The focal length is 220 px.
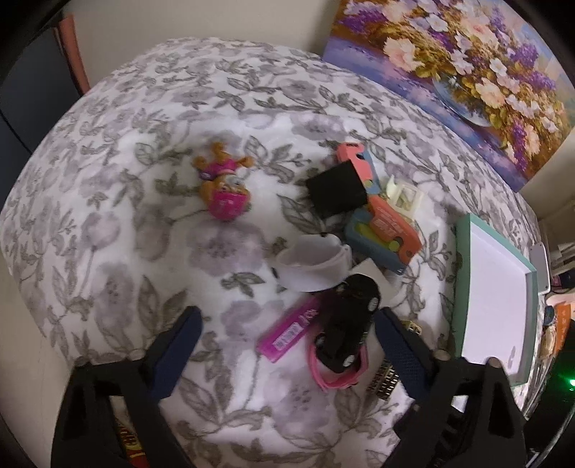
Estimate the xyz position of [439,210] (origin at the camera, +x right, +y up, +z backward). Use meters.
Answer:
(0.209, 0.051, -0.246)

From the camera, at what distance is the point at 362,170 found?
0.222m

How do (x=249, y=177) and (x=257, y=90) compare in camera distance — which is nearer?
(x=249, y=177)

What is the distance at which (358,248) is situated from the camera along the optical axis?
0.656 ft

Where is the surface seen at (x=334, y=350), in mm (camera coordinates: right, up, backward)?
(35, -74, -146)

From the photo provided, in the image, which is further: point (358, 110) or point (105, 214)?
point (358, 110)

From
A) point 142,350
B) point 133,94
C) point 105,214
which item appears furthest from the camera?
point 133,94

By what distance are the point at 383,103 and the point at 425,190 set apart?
19.3cm

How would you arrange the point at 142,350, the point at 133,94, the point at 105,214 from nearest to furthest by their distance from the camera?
the point at 142,350 → the point at 105,214 → the point at 133,94

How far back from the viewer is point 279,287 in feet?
0.628

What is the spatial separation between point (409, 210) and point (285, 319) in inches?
6.55

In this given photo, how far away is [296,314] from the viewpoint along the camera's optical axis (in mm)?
179

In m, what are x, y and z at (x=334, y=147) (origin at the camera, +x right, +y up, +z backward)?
(0.061, 0.126, -0.253)

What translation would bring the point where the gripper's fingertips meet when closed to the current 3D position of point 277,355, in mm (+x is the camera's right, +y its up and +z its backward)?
(-7, -52, -33)

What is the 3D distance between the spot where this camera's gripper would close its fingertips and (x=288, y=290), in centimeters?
6.1

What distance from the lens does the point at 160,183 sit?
20.8 cm

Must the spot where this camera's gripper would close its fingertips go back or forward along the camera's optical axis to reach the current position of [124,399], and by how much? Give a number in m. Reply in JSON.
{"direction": "back", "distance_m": 0.085}

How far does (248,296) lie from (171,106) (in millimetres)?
298

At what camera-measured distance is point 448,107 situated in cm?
29.7

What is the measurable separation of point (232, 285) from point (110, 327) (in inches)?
5.40

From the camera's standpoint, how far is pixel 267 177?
0.226 m

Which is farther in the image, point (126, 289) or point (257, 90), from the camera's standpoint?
point (257, 90)

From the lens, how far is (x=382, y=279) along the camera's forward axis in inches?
7.09

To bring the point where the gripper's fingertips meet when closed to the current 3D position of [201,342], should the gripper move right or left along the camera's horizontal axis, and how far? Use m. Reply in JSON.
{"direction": "left", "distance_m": 0.073}

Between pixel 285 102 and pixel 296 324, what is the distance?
0.958 feet

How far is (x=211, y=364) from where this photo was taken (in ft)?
0.532

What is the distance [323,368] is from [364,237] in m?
0.124
